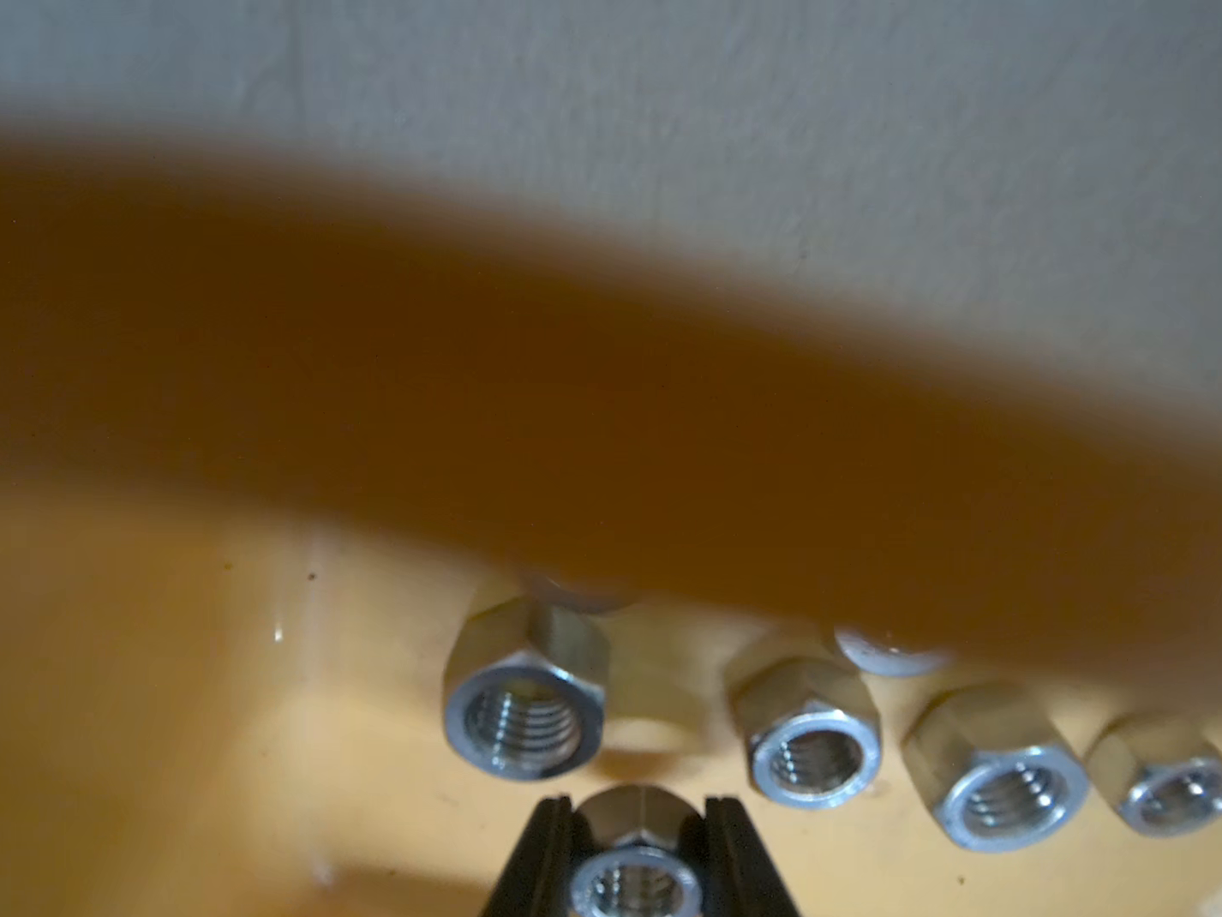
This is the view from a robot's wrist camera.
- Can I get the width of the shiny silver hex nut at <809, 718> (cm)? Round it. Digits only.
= 2
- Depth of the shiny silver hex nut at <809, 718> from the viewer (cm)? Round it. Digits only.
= 9
